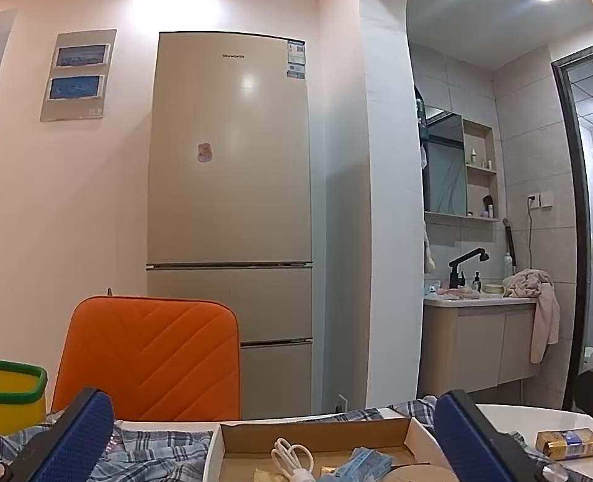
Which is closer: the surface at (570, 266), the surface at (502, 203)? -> The surface at (570, 266).
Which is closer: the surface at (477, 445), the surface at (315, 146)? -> The surface at (477, 445).
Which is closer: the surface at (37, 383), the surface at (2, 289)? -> The surface at (37, 383).
